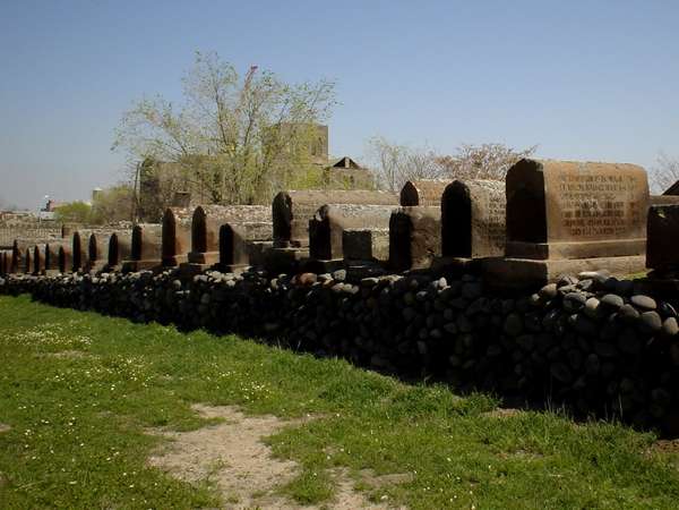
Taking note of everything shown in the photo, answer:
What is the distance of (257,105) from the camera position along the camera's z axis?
3009cm

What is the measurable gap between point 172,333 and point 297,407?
216 inches

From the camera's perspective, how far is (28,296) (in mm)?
19922

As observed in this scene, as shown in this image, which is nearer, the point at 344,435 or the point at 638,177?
the point at 344,435

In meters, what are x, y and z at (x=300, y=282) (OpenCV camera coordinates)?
(-0.56, 0.40, 9.52)

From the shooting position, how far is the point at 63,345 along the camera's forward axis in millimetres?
10375

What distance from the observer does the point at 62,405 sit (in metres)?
6.58

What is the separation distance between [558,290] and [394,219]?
117 inches

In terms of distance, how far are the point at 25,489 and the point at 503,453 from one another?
10.8 feet

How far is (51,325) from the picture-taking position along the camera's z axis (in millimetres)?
13078

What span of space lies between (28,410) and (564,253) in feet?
17.9

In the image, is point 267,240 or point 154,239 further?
point 154,239

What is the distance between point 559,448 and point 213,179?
26.7m

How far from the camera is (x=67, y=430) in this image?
573 centimetres

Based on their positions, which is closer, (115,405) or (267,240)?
(115,405)

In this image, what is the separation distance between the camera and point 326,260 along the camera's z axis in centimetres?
989

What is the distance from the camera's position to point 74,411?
20.8 feet

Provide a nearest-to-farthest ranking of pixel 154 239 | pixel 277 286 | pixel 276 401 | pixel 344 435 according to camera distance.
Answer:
pixel 344 435
pixel 276 401
pixel 277 286
pixel 154 239

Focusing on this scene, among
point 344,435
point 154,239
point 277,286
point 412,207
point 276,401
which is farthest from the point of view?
point 154,239

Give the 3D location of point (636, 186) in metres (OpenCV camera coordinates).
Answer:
(3.22, -0.74, 7.14)

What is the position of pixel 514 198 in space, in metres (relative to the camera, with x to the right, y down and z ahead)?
(1.81, -0.58, 6.82)

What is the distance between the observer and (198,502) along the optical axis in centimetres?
418

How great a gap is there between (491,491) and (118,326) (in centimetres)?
1013
